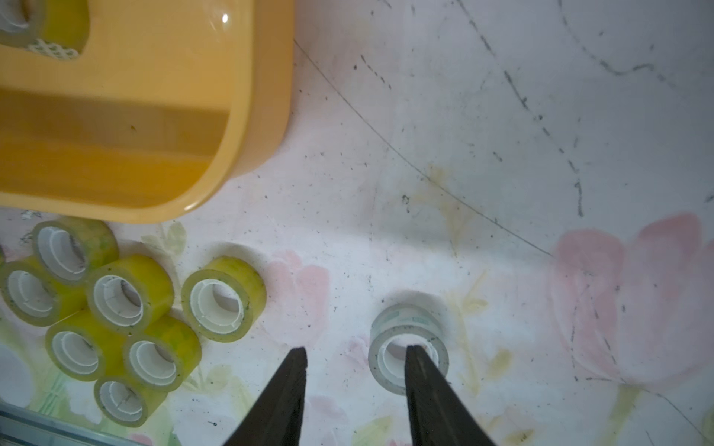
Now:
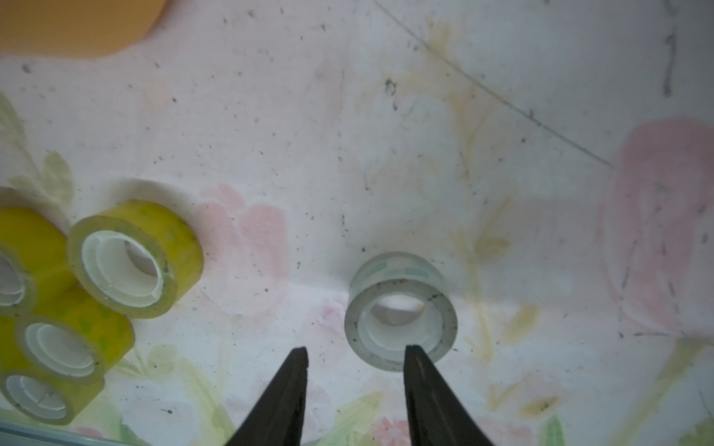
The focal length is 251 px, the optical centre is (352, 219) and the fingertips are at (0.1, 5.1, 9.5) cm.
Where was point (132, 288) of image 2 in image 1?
[216, 319]
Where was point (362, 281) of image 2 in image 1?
[382, 325]
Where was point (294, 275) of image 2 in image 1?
[331, 316]
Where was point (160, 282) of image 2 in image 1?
[240, 316]
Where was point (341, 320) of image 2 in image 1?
[364, 353]
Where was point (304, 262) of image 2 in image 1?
[339, 307]
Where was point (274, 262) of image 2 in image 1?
[317, 305]
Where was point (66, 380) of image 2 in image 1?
[149, 387]
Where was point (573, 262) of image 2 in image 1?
[534, 320]
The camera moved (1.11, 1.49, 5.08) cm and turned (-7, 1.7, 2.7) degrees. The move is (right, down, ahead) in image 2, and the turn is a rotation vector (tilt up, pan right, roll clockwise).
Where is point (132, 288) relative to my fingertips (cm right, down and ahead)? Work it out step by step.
Same point in image 1: (216, 319)
Lens distortion: small
With the camera's turn undone = (216, 319) rotated by (7, -1.7, -2.7) degrees = (216, 292)
Parallax in x = 216 - 132 = 84 px
Pixels from centre = 216 - 352 = -136 px
Depth = (focal length * move right - pixels from centre * move ahead) / parallax = (251 * 1.11 - (-136) * 5.08) / 84 = (278.61 - (-690.88)) / 84 = 969.49 / 84 = 11.5 cm
Right of the camera ~ -10.1 cm
Down from the camera ~ 3.0 cm
Offset = (right, down, depth) - fingertips = (-10.1, 3.0, 11.5) - (0.1, 5.1, 9.5) = (-10.2, -2.1, 2.0) cm
Would the fingertips close on that exact spot? no
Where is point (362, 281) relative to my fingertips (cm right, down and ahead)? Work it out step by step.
Same point in image 1: (382, 325)
Lens distortion: small
With the camera's turn undone = (382, 325) rotated by (7, -1.7, -2.7) degrees = (377, 289)
Parallax in x = 377 - 362 = 15 px
Pixels from centre = 377 - 352 = 25 px
Depth = (focal length * move right - pixels from centre * move ahead) / parallax = (251 * 1.11 - 25 * 5.08) / 15 = (278.61 - 127) / 15 = 151.61 / 15 = 10.1 cm
Right of the camera ~ 0.4 cm
Down from the camera ~ 2.3 cm
Offset = (right, down, depth) - fingertips = (0.4, 2.3, 10.1) - (0.1, 5.1, 9.5) = (0.3, -2.8, 0.6) cm
Would the fingertips close on that exact spot? no
